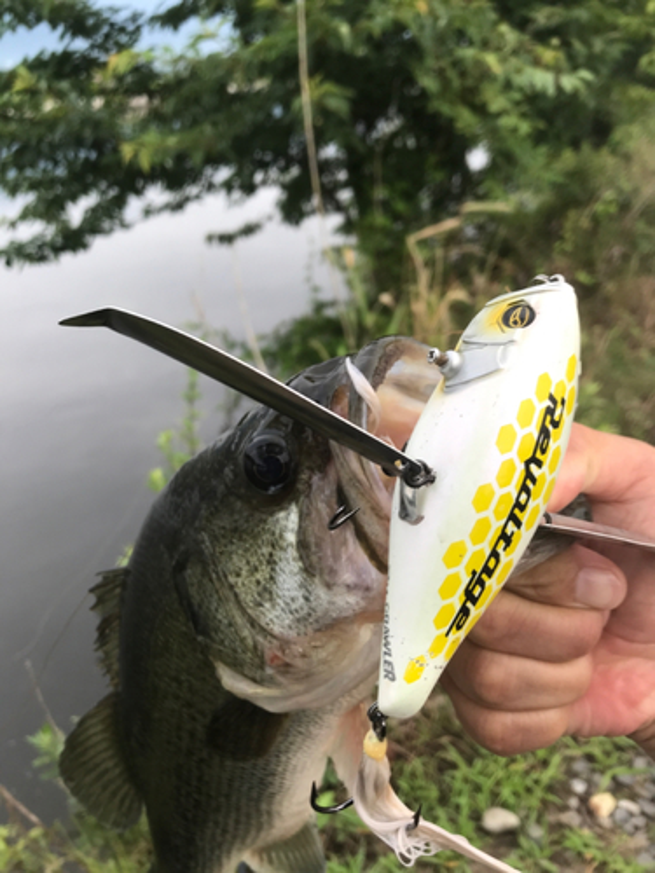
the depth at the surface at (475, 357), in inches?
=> 6.6
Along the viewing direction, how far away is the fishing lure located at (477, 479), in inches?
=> 6.4
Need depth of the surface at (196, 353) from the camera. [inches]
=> 5.9
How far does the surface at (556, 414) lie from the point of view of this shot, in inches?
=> 6.6
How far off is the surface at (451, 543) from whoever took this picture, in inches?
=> 6.5
